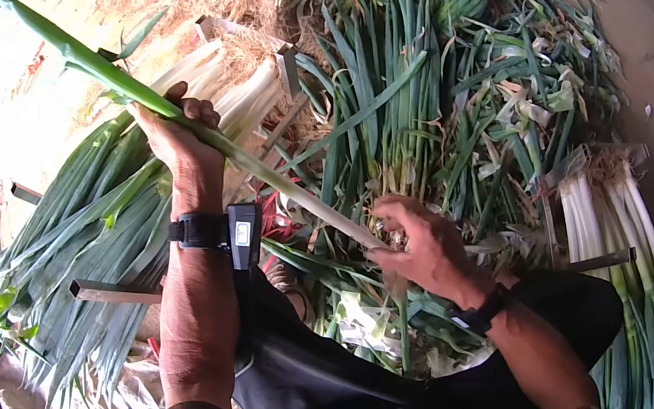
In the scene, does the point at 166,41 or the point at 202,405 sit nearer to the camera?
the point at 202,405

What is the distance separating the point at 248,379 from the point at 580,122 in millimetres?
1269

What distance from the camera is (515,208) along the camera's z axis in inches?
29.46

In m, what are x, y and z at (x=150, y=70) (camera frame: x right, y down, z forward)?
(-0.733, -0.553, 1.085)

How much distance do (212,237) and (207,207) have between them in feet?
0.105

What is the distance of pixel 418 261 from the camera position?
0.345 meters

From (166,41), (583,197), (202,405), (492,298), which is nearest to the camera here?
(202,405)

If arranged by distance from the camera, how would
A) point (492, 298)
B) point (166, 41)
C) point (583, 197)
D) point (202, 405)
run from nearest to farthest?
point (202, 405) < point (492, 298) < point (583, 197) < point (166, 41)

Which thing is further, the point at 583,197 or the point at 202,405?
the point at 583,197

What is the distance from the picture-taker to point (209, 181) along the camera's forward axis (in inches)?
12.60

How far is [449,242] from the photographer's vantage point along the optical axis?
13.22 inches

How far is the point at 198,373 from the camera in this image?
264 mm

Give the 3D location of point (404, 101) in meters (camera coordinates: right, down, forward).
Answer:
(0.219, -0.284, 0.837)

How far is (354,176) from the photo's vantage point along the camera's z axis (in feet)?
2.709

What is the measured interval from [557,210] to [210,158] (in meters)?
0.897

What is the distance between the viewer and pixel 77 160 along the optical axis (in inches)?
20.71

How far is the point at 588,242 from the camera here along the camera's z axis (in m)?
0.529

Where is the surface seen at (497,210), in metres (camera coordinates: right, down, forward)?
(0.473, 0.021, 0.786)

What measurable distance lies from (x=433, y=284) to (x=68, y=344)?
0.652 metres

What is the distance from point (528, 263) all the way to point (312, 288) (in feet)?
1.839

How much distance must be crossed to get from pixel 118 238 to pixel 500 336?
0.614m

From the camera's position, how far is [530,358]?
0.263 metres
